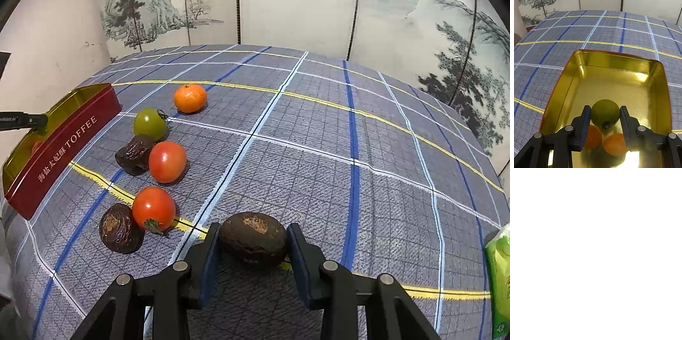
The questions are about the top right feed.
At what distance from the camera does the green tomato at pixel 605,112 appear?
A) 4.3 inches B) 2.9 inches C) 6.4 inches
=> A) 4.3 inches
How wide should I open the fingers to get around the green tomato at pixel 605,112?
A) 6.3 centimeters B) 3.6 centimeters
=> B) 3.6 centimeters
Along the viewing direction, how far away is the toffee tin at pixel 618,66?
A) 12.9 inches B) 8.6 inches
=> B) 8.6 inches
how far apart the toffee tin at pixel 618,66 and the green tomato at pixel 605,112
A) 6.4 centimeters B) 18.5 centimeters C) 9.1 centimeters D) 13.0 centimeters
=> D) 13.0 centimeters
